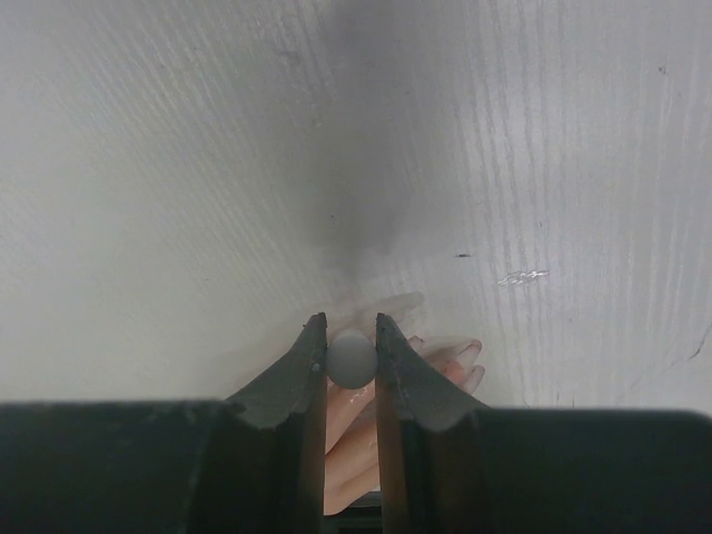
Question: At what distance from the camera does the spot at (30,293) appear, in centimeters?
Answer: 19.1 cm.

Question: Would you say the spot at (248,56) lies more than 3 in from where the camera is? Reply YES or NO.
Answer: YES.

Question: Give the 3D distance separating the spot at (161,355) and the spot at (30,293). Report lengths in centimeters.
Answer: 6.2 cm.

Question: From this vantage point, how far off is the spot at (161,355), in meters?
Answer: 0.211 m.

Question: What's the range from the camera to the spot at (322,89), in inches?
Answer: 4.8 in.

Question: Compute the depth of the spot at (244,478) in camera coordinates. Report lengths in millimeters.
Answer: 45 mm.

